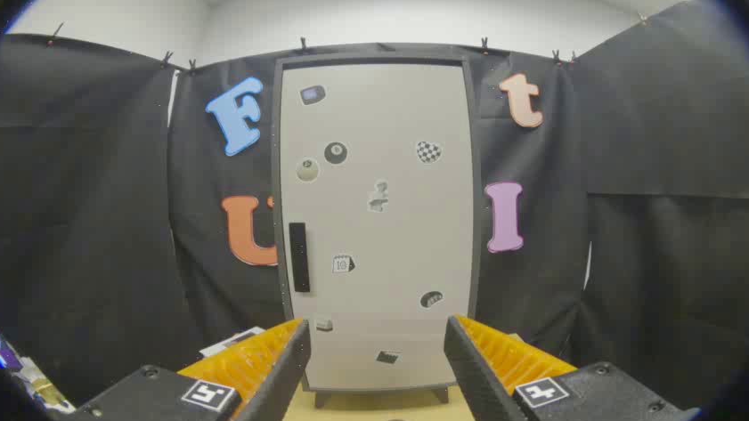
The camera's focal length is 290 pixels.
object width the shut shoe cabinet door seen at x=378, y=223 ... 363 millimetres
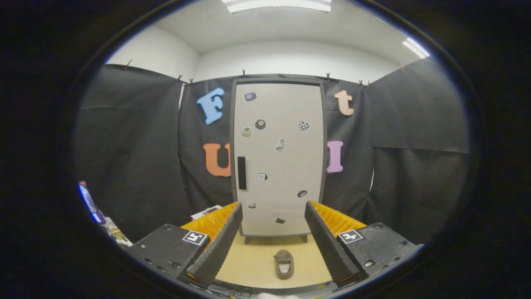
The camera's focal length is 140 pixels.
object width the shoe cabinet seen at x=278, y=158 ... 389 millimetres
